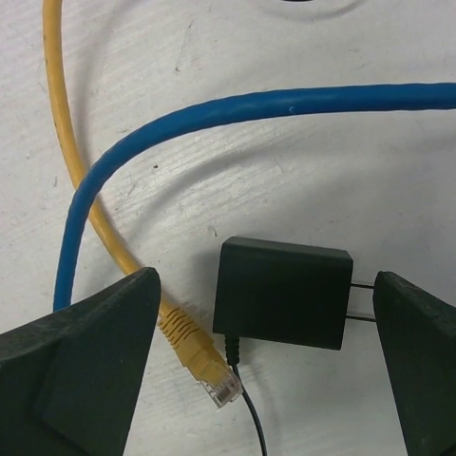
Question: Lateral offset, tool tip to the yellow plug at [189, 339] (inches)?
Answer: 1.2 in to the left, roughly.

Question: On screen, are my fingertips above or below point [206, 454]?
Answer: In the image, the fingertips are above point [206, 454].

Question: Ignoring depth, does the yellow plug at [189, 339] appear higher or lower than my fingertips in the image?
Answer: In the image, the yellow plug at [189, 339] appears lower than the fingertips.

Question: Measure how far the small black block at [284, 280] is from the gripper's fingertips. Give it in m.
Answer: 0.007 m from the fingertips.

